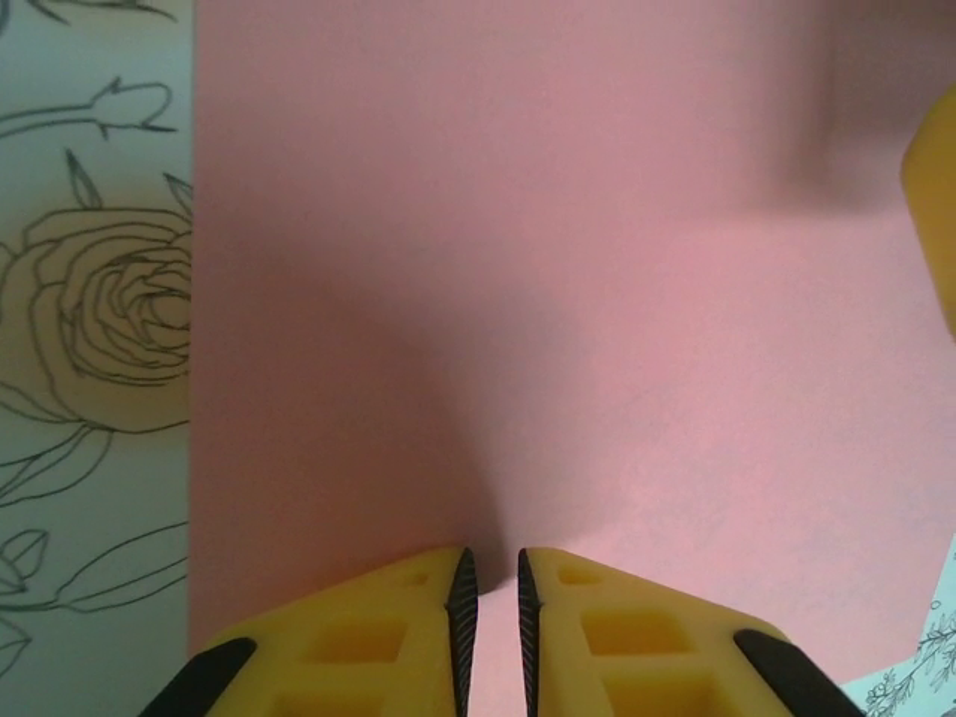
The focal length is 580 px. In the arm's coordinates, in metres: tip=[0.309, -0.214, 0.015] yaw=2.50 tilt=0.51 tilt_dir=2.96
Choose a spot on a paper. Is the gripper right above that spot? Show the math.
Paper: pixel (97, 73)
Spot straight below the gripper: (488, 566)
Gap right in the image ≈ -0.044 m
Gap up in the image ≈ 0.071 m
Image right, in the arm's axes = (cos(yaw), sin(yaw)) = (cos(2.50), sin(2.50)) = (-0.801, 0.598)
Image up, in the arm's axes = (-sin(yaw), cos(yaw)) = (-0.598, -0.801)
Move = gap right × image right + gap up × image up = -0.044 × (-0.801, 0.598) + 0.071 × (-0.598, -0.801) = (-0.007, -0.083) m
Goal = tip + move = (0.309, -0.214) + (-0.007, -0.083) = (0.302, -0.297) m
Distance to move = √((-0.007)² + (-0.083)²) = 0.083 m
Lined up (within 0.02 m)? 0.083 ≥ 0.02, so no
